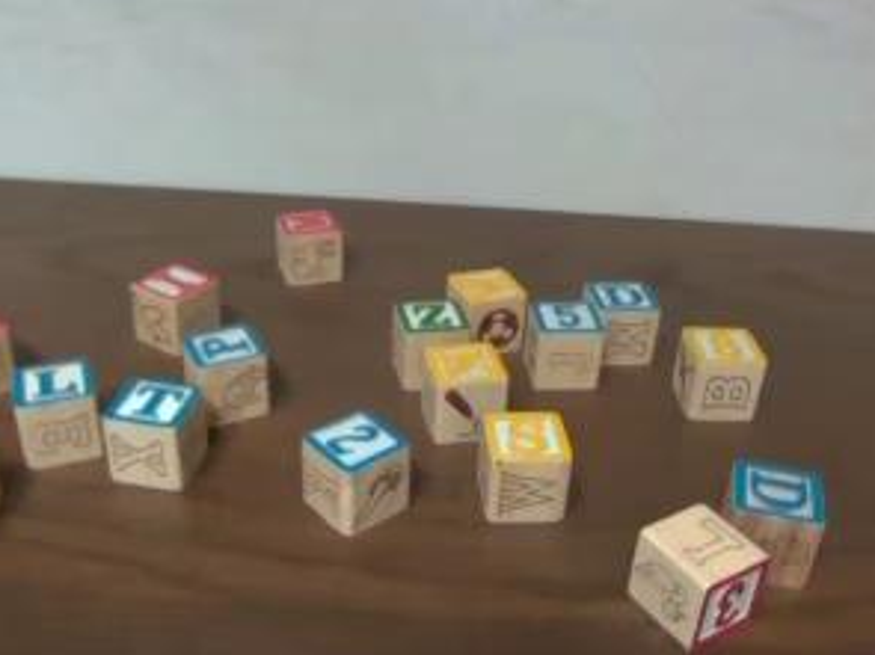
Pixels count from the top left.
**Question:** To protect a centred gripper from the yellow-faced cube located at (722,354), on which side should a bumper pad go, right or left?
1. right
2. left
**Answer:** 1. right

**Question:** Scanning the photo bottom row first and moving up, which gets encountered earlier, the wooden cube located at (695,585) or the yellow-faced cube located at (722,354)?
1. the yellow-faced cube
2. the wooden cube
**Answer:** 2. the wooden cube

